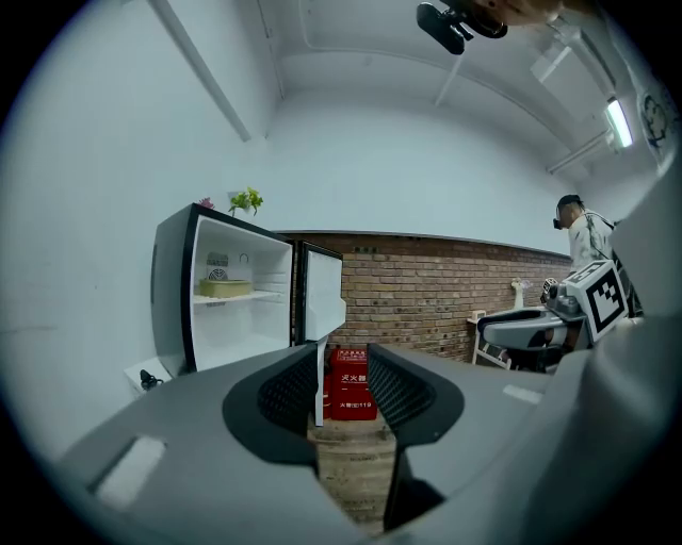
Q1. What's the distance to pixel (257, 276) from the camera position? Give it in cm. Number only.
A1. 65

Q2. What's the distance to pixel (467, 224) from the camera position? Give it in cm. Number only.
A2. 105

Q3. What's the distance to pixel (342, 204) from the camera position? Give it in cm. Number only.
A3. 109

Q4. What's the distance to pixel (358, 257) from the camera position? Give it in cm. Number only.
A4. 122

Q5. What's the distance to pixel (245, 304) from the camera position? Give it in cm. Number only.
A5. 63

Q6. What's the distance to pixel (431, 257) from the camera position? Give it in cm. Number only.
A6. 121

